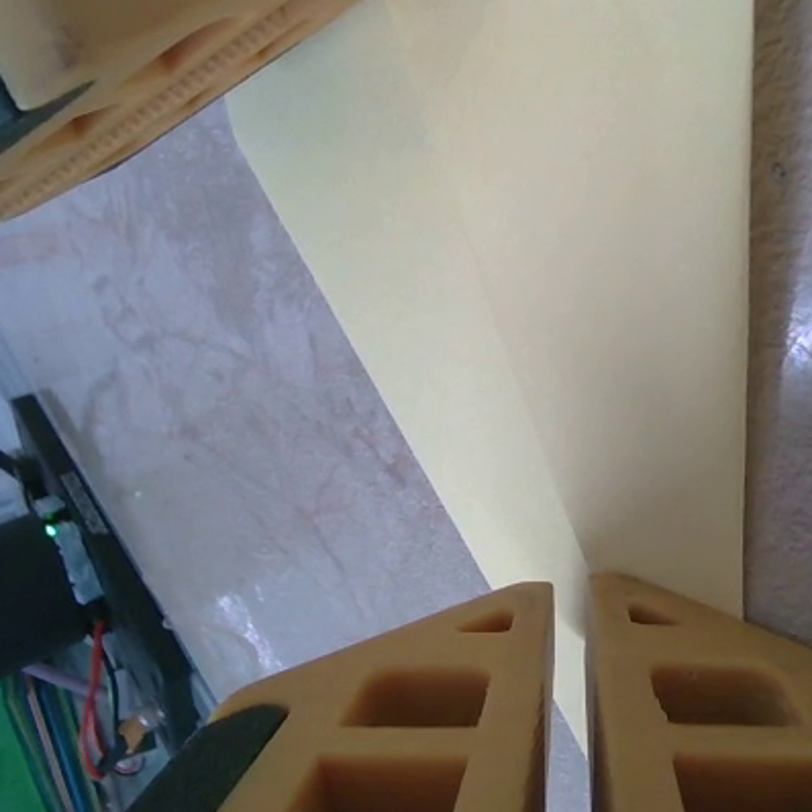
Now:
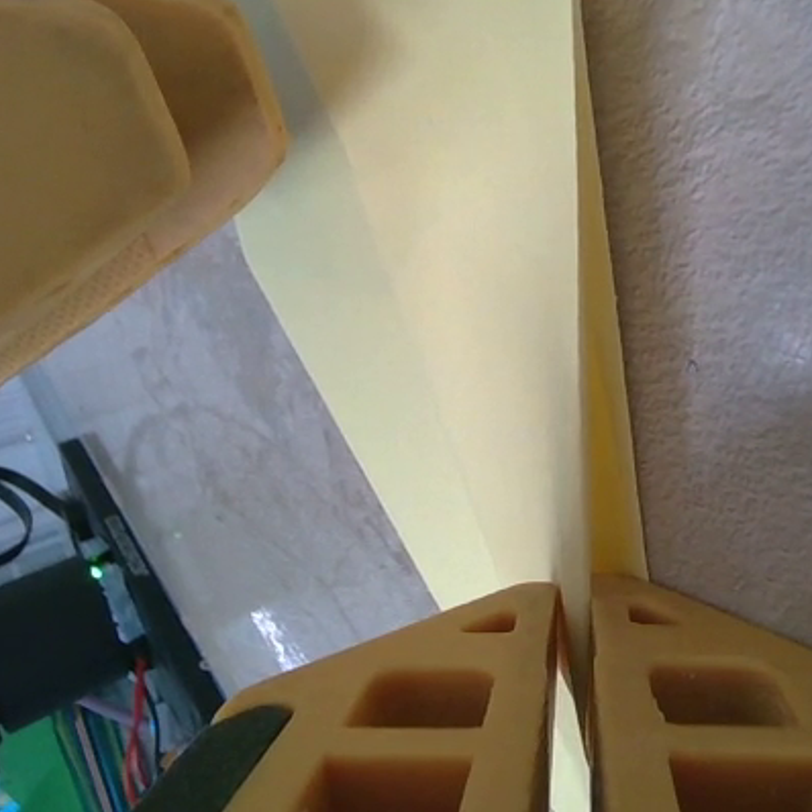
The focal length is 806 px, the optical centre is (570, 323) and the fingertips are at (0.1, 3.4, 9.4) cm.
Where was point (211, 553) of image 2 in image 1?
[177, 499]
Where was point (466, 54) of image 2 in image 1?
out of view
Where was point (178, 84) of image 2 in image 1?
out of view
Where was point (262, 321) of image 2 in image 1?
[242, 218]
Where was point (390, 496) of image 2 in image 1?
[399, 397]
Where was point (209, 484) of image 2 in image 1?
[176, 421]
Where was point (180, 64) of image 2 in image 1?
out of view
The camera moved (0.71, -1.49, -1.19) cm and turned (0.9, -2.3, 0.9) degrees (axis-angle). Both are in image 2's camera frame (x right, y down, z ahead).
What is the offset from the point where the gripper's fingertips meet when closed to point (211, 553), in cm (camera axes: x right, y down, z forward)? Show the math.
In image 1: (177, 499)
Lens distortion: small
Corrected for the turn = (177, 499) rotated by (-0.9, 2.3, -0.9) degrees = (218, 515)
Shift in y = 515 − 553 = -38 px
Pixels from centre = 515 − 323 = 192 px
Depth = (focal length × move down − pixels from centre × move ahead) ÷ shift = (806 × (-1.49) − 192 × (-1.19)) ÷ (-38) = (-1200.94 − (-228.48)) ÷ (-38) = -972.46 ÷ (-38) = 25.6 cm
Right of the camera = (x − centre x) × depth ÷ focal length = (211 − 570) × 25.6 ÷ 806 = -11.4 cm
Down from the camera = (y − centre y) × depth ÷ focal length = (553 − 323) × 25.6 ÷ 806 = 7.3 cm
From the fingertips = (right, down, depth) − fingertips = (-11.4, 7.3, 25.6) − (0.1, 3.4, 9.4) = (-11.5, 3.9, 16.2) cm
Between the fingers? no
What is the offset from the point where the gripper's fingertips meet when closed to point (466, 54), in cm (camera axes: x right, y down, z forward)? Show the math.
In image 1: out of view, so can't triangulate
Depth by eye ≈ 8.0 cm
Right of the camera = (x − centre x) × depth ÷ focal length = (466 − 570) × 8.0 ÷ 806 = -1.0 cm
Down from the camera = (y − centre y) × depth ÷ focal length = (54 − 323) × 8.0 ÷ 806 = -2.7 cm
From the fingertips = (right, down, depth) − fingertips = (-1.0, -2.7, 8.0) − (0.1, 3.4, 9.4) = (-1.1, -6.1, -1.4) cm
Between the fingers? no
